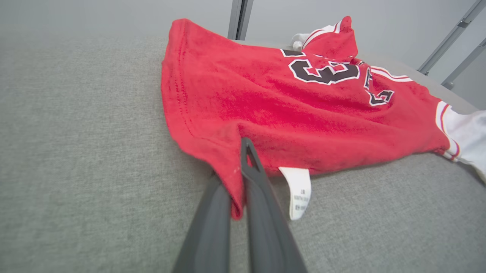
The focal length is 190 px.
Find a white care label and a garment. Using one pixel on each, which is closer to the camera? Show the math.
White care label: pixel (297, 176), depth ~ 12.5 cm
Garment: pixel (331, 116), depth ~ 16.8 cm
Comparison: 12.5 < 16.8
Answer: white care label
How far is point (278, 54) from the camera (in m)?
0.228
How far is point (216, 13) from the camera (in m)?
0.563
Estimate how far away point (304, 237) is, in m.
0.117
